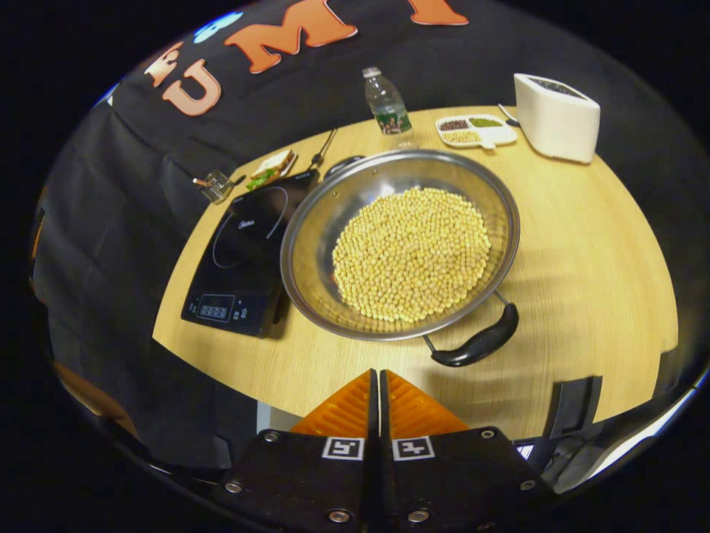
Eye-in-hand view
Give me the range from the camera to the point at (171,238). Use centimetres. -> 86.2 centimetres from the camera.
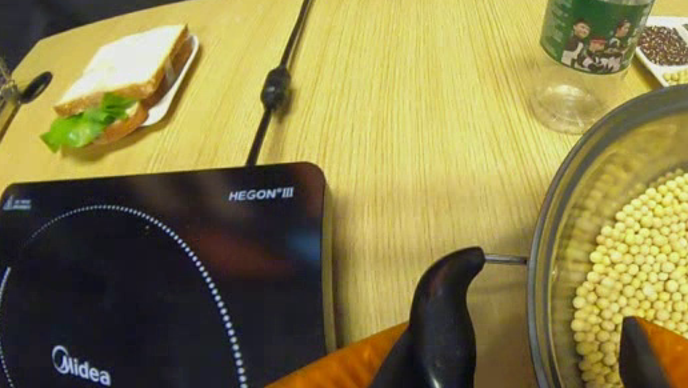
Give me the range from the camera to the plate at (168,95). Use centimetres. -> 30.6 centimetres from the camera.
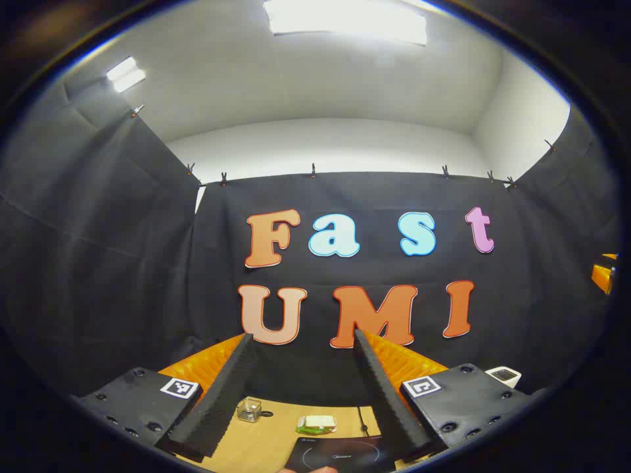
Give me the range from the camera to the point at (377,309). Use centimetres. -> 73.5 centimetres from the camera.
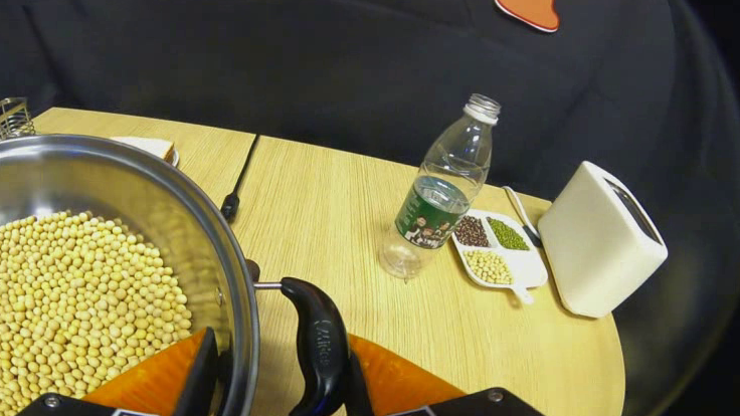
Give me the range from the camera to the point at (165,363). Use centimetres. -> 9.5 centimetres from the camera.
